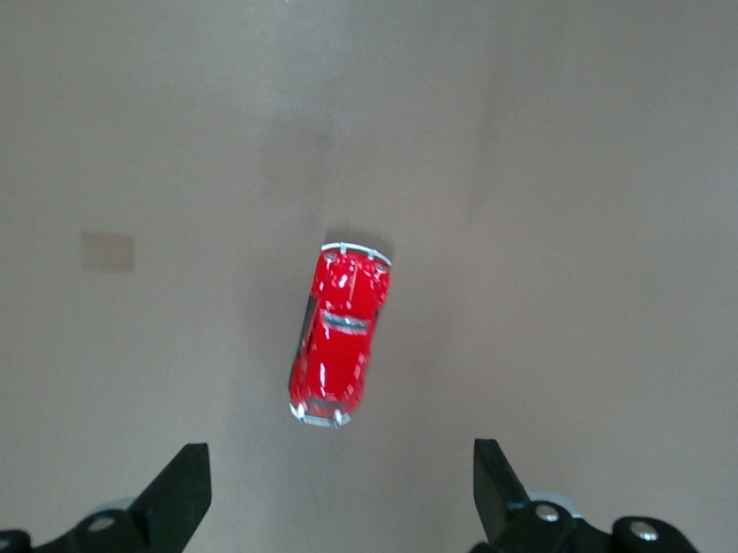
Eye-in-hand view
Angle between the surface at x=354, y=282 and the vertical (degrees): 77 deg
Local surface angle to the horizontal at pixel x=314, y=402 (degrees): 35 deg
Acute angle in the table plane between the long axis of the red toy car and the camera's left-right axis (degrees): 75 deg
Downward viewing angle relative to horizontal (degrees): 77 deg
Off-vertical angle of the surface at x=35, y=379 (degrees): 90 deg
